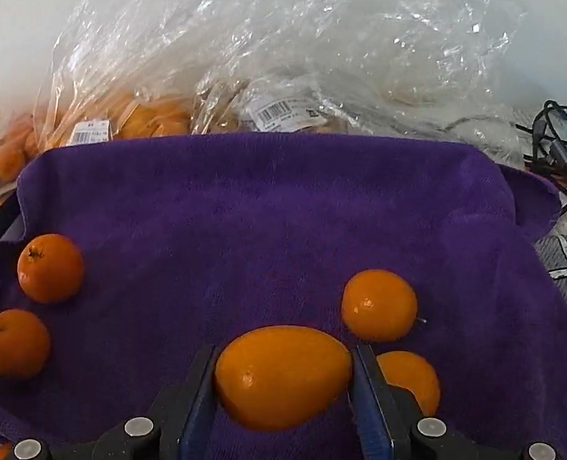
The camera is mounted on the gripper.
Q1. Work out which of the spot at (136, 397) and the egg-shaped orange fruit near (282, 377) is closer to the camera.
[A] the spot at (136, 397)
[B] the egg-shaped orange fruit near (282, 377)
A1. [B] the egg-shaped orange fruit near (282, 377)

Q2. Give me the depth of the spot at (91, 155).
[A] 12.3 centimeters
[B] 26.1 centimeters
A2. [B] 26.1 centimeters

Q3. Looking at this photo, is the spot at (29, 153) or the spot at (511, 391) farther from where the picture was taken?
[A] the spot at (29, 153)
[B] the spot at (511, 391)
A3. [A] the spot at (29, 153)

Q4. Which of the spot at (191, 404) and the spot at (103, 54) is the camera farther from?
[A] the spot at (191, 404)
[B] the spot at (103, 54)
A4. [B] the spot at (103, 54)

Q5. distance camera the spot at (498, 417)
[A] 11.4 centimeters
[B] 6.6 centimeters
A5. [A] 11.4 centimeters

Q6. What distance is there between the spot at (191, 404) and the egg-shaped orange fruit near (282, 377)?
[A] 1.3 centimeters
[B] 5.1 centimeters
[C] 2.6 centimeters
A6. [C] 2.6 centimeters

Q7. Compute the norm of the vector from the spot at (136, 397) to the spot at (498, 417).
[A] 9.3 centimeters
[B] 5.6 centimeters
[C] 15.4 centimeters
A7. [C] 15.4 centimeters

